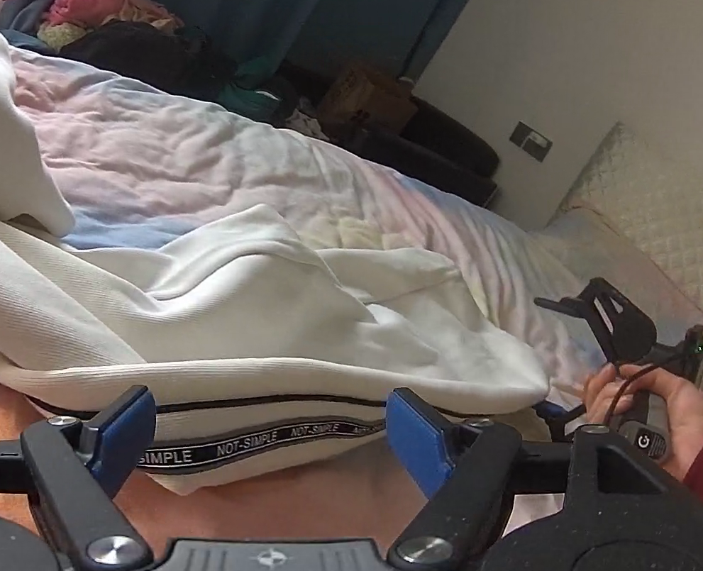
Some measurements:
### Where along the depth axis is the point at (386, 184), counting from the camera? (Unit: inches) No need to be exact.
34 inches

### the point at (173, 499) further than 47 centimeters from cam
No

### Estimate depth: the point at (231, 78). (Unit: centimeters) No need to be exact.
129 centimeters

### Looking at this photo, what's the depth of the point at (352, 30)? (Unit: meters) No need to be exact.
1.88 meters

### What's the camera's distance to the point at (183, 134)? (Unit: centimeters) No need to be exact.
60 centimeters

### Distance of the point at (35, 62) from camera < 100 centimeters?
Yes

